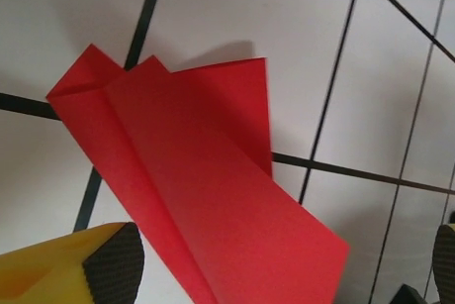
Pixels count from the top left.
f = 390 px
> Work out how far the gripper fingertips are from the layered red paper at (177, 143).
4.7 cm
